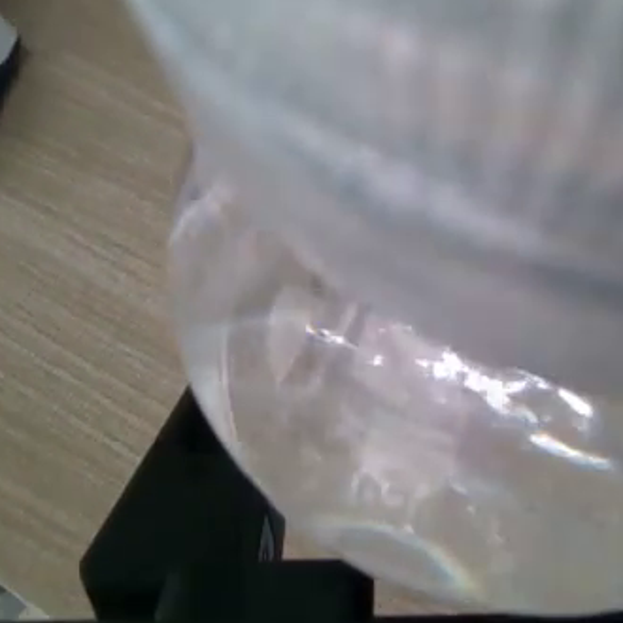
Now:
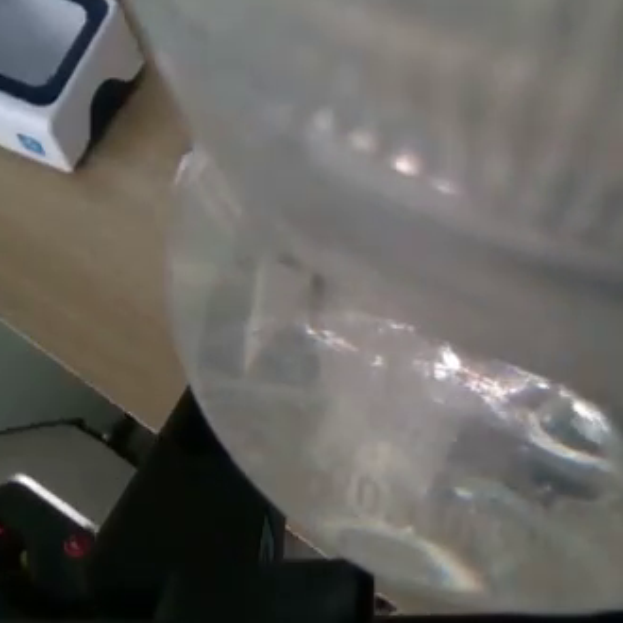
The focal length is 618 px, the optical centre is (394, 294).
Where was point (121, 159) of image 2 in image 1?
[3, 186]
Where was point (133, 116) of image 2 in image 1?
[16, 120]
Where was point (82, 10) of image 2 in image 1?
out of view
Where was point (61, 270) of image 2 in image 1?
out of view
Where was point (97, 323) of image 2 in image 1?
out of view
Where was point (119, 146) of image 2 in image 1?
[1, 166]
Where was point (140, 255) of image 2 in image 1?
[32, 333]
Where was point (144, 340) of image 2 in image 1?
[46, 475]
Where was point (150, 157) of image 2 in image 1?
[39, 176]
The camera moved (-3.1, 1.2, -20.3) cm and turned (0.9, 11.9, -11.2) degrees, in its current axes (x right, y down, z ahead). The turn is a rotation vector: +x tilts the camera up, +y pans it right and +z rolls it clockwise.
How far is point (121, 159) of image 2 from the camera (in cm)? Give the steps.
Match in image 1: (3, 186)
Lens distortion: small
Corrected for the turn = (3, 186) rotated by (-0.9, -11.9, 11.2) degrees = (-169, 78)
Shift in x = -169 - 121 = -290 px
Pixels from centre = -169 - 394 = -563 px
Depth = (focal length × move right - pixels from centre × move ahead) / shift = (618 × (-3.1) - (-563) × (-20.3)) / (-290) = (-1915.8 - 11428.9) / (-290) = -13344.7 / (-290) = 46.0 cm
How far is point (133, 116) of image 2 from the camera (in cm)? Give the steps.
Match in image 1: (16, 120)
Lens distortion: small
Corrected for the turn = (16, 120) rotated by (-0.9, -11.9, 11.2) degrees = (-135, 8)
Shift in x = -135 - 133 = -268 px
Pixels from centre = -135 - 394 = -529 px
Depth = (focal length × move right - pixels from centre × move ahead) / shift = (618 × (-3.1) - (-529) × (-20.3)) / (-268) = (-1915.8 - 10738.7) / (-268) = -12654.5 / (-268) = 47.2 cm
